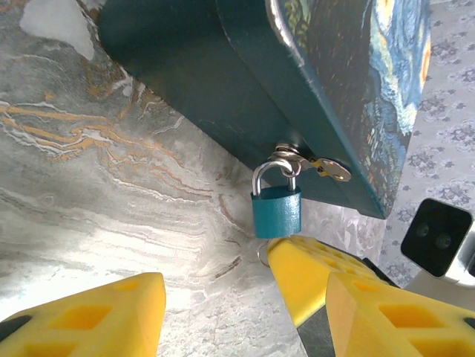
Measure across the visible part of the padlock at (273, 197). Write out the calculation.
Actual size ≈ 2.4 cm
Opposite edges: (252, 200), (301, 195)
Size in the image = sqrt((301 - 252)^2 + (200 - 195)^2) = 49 px
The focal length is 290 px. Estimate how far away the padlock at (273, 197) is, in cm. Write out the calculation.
Distance = focal length * actual size / size in the image = 290 * 2.4 / 49 = 14.2 cm
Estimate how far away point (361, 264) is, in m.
0.18
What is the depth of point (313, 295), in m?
0.14
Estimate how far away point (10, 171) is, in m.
0.09
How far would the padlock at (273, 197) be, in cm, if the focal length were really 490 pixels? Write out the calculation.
Distance = focal length * actual size / size in the image = 490 * 2.4 / 49 = 24.0 cm
